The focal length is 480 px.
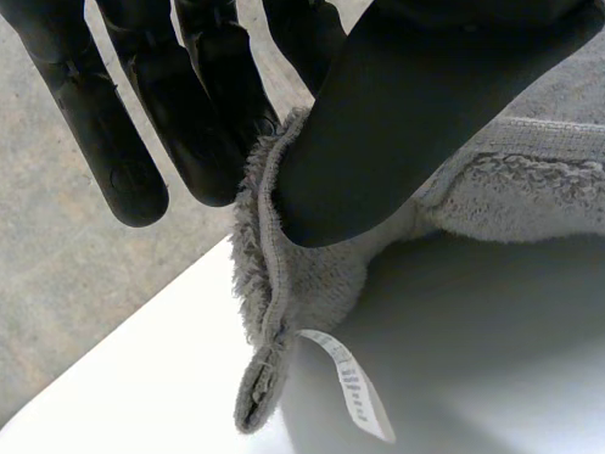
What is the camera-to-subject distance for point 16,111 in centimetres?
52.6

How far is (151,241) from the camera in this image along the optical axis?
0.604 m

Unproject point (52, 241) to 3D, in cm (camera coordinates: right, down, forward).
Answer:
(-30.1, 1.8, 55.9)

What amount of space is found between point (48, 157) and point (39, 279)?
14.7 centimetres

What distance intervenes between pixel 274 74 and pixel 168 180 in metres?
0.202

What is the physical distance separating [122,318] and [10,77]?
317 mm

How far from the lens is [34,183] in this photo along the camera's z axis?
0.543 meters

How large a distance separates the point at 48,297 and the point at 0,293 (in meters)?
0.052

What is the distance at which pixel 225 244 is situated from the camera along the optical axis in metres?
0.607

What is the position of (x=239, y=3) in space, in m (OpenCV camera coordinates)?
(-0.083, -0.294, 0.612)

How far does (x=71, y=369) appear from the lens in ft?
1.877

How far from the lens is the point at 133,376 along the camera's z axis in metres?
0.451

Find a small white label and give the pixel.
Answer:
[351, 384]

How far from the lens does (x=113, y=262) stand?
0.589m

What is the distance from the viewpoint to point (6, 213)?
21.08 inches

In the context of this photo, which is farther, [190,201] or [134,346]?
[190,201]
